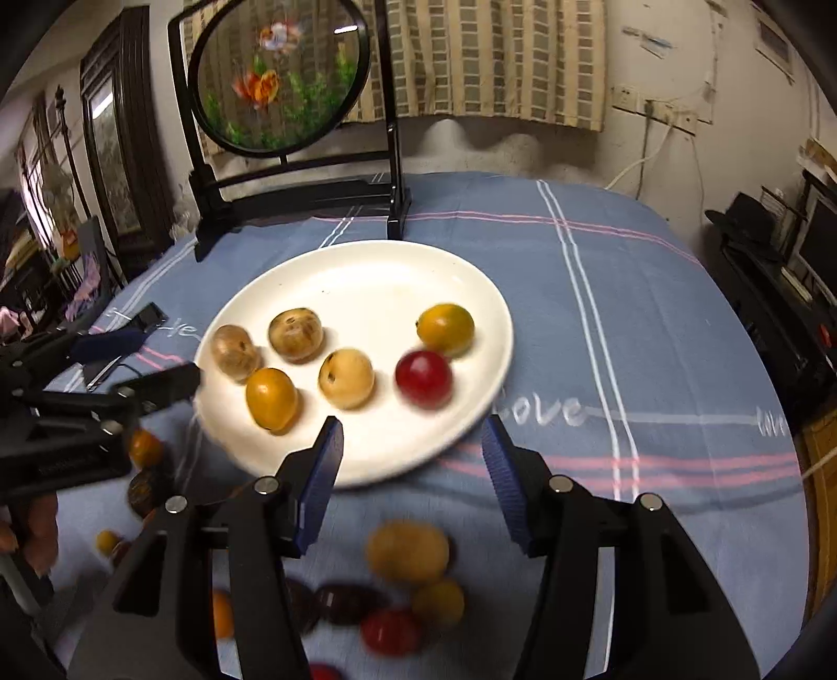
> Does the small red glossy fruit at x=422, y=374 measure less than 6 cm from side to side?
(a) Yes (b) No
a
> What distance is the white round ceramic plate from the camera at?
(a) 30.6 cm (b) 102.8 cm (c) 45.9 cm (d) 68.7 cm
a
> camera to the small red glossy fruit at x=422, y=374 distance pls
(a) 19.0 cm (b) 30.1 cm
a
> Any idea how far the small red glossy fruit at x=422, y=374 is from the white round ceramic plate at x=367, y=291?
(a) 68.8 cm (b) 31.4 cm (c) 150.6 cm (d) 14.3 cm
d
